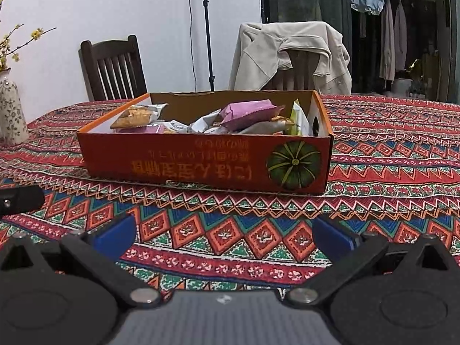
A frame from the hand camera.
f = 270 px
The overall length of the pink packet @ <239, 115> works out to 7.0 cm.
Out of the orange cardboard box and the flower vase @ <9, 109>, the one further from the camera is the flower vase.
